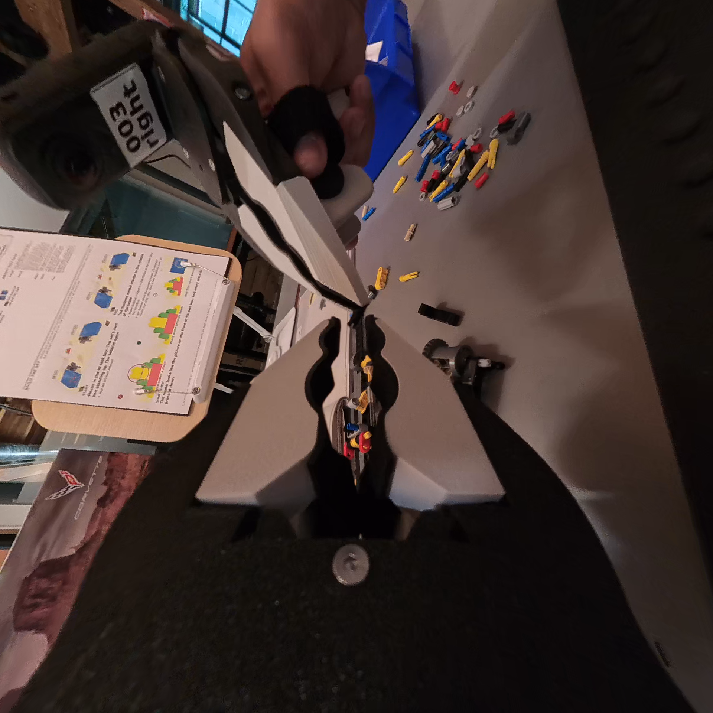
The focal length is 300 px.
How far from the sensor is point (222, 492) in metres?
0.06

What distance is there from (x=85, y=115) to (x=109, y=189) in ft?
16.93

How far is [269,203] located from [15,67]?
6.11 m

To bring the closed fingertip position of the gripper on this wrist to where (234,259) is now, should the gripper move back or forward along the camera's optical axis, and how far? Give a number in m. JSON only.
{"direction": "forward", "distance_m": 0.393}

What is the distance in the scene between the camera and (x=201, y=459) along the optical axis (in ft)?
0.23

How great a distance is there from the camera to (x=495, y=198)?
0.676 feet

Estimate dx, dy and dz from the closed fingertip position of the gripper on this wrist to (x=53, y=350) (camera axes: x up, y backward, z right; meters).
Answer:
(-0.005, -0.302, -0.461)

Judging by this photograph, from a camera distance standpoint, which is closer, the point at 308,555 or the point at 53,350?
the point at 308,555

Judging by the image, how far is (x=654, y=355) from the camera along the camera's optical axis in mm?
103

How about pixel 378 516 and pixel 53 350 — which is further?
pixel 53 350

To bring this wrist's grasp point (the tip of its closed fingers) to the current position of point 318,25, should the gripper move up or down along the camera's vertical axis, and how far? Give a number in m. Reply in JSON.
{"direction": "up", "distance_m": 0.144}

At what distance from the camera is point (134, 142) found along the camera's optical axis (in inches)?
6.50

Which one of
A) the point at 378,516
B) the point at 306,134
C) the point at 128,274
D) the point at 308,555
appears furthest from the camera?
the point at 128,274

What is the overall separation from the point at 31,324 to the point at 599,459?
27.54 inches

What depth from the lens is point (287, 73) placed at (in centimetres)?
14.0

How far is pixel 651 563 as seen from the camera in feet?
0.33

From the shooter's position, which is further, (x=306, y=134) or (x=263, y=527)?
(x=306, y=134)

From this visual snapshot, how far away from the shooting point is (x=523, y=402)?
15.3cm

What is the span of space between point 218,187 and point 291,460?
0.564 feet

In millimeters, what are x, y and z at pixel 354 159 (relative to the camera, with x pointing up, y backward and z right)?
(127, -193, -2)

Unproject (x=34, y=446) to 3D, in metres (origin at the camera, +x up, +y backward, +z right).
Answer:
(-1.094, -3.619, -3.893)

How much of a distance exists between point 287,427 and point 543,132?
0.765ft

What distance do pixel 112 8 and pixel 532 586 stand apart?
5.95 meters

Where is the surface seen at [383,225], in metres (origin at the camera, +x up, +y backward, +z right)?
(0.152, -0.348, 0.031)

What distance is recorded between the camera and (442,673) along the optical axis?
0.04 metres

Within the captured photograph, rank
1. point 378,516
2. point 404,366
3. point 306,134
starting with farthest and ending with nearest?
point 378,516 → point 306,134 → point 404,366

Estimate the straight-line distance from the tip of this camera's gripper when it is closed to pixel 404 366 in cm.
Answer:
5.4
